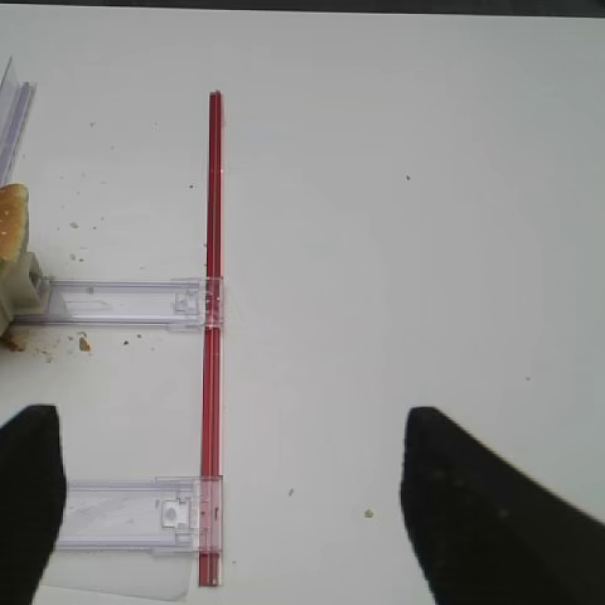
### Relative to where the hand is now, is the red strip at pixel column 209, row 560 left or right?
To line up with the red strip at pixel column 209, row 560, the gripper must shift left.

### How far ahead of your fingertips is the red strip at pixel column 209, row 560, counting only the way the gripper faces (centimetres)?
The fingertips would draw level with the red strip at pixel column 209, row 560 after a forward move of 14.0 cm.

